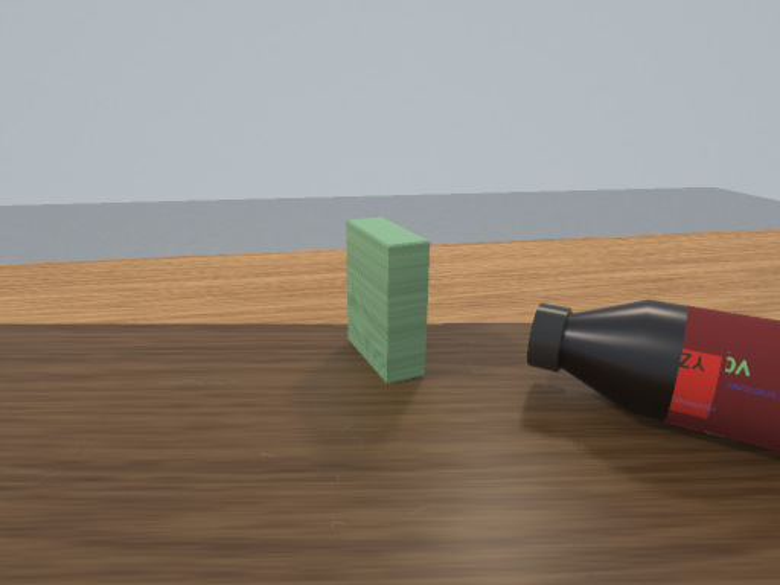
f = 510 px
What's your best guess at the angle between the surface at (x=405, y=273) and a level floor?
90 deg
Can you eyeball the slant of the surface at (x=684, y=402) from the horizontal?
79 deg
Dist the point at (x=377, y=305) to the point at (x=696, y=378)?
13 cm
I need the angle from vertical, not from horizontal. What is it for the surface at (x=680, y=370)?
19 deg
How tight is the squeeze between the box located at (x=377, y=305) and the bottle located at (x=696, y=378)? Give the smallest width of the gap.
5 cm
